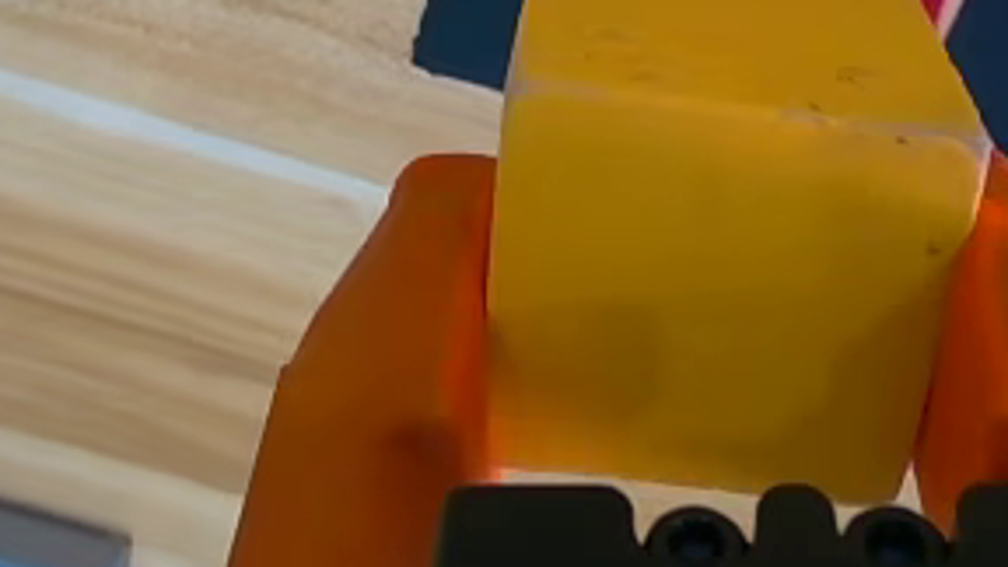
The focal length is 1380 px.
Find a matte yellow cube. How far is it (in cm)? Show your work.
Pixel: (747, 148)
Endpoints: (499, 191), (962, 239)
Apparent size = sqrt((962 - 499)^2 + (239 - 191)^2) = 465 px
Physical size: about 4.1 cm
Depth = focal length * physical size / apparent size = 1380 * 4.1 / 465 = 12.2 cm
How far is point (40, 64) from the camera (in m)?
0.243
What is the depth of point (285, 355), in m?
0.273
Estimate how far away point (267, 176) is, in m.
0.250
